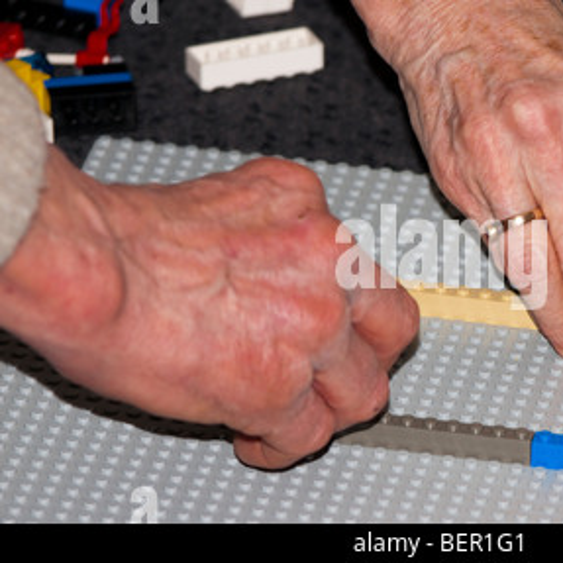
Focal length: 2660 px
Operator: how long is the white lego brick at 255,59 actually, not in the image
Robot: Judging from the image, the white lego brick at 255,59 is about 5.3 cm long.
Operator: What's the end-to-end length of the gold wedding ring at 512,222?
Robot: The longest measurement of the gold wedding ring at 512,222 is around 2.0 cm.
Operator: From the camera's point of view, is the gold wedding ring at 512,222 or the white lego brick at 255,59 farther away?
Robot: Of the pair the white lego brick at 255,59 and the gold wedding ring at 512,222, the one farther out is the white lego brick.
